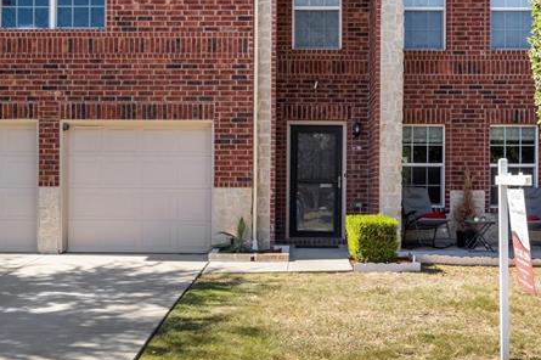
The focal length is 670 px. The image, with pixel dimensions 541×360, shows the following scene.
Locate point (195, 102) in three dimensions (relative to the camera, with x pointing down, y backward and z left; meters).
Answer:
(-1.35, -11.83, 1.31)

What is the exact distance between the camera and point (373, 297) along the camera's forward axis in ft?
27.5

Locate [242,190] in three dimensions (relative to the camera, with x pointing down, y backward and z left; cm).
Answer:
(18, -1183, 49)

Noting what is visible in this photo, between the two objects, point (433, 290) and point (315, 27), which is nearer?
point (433, 290)

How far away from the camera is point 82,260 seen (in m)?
11.2

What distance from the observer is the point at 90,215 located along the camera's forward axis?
12149 mm

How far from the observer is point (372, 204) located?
12.4m

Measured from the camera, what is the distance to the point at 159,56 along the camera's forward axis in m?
11.9

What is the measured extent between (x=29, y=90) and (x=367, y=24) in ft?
21.1

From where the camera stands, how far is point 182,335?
659 cm

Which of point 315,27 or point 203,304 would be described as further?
point 315,27

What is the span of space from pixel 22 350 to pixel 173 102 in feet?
20.9

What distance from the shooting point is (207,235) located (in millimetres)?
12034

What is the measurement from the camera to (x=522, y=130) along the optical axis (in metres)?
13.5

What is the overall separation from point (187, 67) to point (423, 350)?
7.41 metres

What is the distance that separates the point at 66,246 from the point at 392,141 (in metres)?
6.15

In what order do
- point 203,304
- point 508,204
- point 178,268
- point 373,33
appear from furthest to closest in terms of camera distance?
point 373,33 > point 178,268 > point 203,304 > point 508,204

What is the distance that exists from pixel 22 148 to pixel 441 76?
8130 mm

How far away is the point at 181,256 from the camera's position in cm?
1183

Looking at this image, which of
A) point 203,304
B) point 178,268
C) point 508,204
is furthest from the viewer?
point 178,268

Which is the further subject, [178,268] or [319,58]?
[319,58]

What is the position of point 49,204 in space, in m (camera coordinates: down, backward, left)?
(0.44, -11.87, 3.88)

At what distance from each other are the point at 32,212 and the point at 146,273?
3194 millimetres
